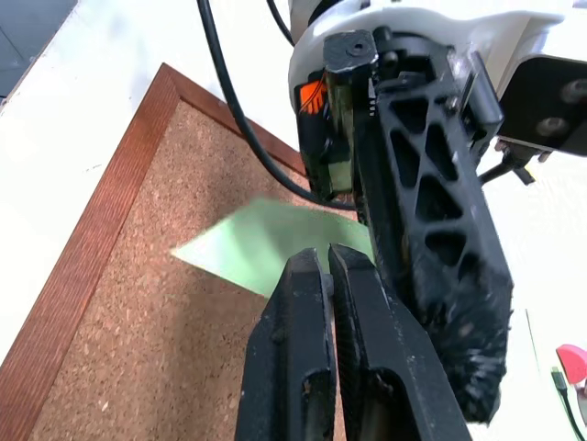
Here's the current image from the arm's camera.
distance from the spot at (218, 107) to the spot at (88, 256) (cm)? 12.2
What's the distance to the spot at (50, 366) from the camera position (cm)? 12.5
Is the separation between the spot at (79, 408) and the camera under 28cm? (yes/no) Yes
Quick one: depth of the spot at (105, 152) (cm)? 16.8
